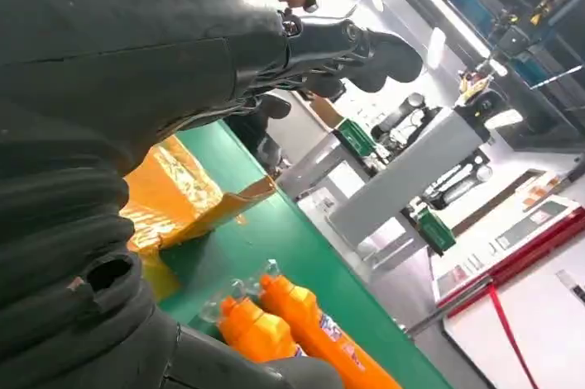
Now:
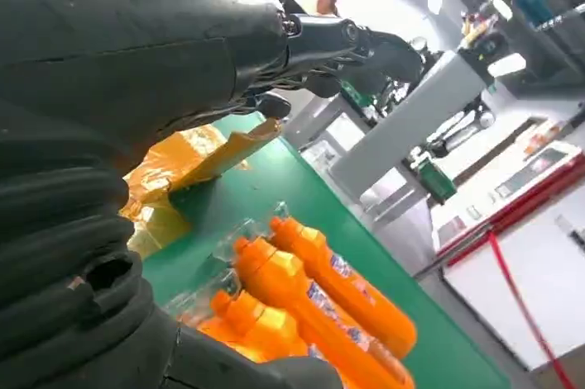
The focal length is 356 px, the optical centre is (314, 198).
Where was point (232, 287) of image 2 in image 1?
hidden
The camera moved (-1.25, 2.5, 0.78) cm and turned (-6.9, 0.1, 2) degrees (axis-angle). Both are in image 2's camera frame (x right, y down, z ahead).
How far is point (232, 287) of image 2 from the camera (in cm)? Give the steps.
Same point in image 1: hidden, so can't triangulate
Estimated depth ≈ 40.3 cm
